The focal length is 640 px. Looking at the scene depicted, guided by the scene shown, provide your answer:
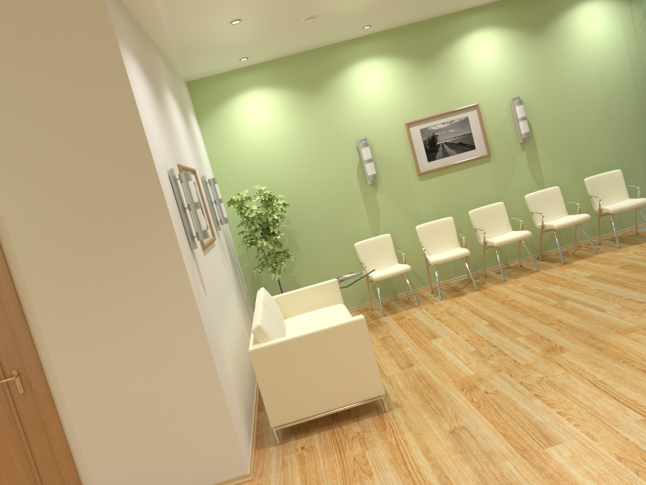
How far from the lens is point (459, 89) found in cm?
822

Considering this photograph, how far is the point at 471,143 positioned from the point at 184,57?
12.4 ft

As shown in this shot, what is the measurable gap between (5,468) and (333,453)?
6.90ft

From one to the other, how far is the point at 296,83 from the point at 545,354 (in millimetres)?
4697

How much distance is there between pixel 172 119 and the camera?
554cm

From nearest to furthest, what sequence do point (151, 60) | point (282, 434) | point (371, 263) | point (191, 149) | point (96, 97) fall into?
point (96, 97) → point (282, 434) → point (151, 60) → point (191, 149) → point (371, 263)

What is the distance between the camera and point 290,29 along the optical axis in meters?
6.70

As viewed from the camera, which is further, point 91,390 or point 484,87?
point 484,87

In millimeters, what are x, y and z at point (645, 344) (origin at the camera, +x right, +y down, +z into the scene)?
(2356, 745, 4623)

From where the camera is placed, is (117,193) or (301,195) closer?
(117,193)

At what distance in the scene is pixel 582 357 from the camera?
4706 millimetres

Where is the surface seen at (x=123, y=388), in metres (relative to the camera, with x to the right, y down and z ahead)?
(-1.27, 0.93, 4.09)

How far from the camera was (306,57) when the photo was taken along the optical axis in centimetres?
804

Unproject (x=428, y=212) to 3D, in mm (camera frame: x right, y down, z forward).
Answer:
(1377, -389, 8323)

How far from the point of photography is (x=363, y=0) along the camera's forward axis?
6336 millimetres

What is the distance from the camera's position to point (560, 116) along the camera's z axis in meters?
8.36

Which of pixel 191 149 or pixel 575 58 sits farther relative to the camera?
pixel 575 58

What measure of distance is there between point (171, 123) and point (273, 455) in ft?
9.21

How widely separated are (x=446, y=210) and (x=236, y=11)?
13.0ft

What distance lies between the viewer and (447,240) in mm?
8089

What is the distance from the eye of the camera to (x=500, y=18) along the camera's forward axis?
322 inches

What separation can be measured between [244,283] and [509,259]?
11.5 feet

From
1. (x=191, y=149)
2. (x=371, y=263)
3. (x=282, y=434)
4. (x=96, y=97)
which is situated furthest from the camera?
(x=371, y=263)
